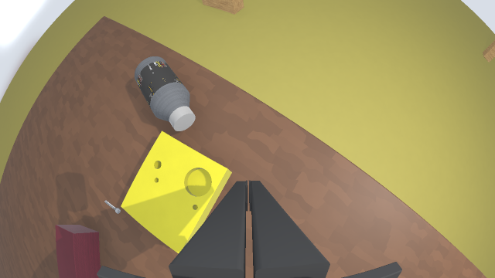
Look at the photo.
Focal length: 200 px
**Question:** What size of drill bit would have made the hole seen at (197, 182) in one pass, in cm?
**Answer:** 3.2 cm

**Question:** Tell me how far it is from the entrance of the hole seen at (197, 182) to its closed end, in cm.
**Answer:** 1.0 cm

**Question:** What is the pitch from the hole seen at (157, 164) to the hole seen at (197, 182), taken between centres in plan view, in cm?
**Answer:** 5.5 cm

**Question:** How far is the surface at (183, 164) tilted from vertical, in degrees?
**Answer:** 90 deg

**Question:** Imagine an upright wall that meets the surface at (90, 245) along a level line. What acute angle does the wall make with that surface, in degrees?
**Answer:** 0 deg

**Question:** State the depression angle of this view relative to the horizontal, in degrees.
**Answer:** 71 deg

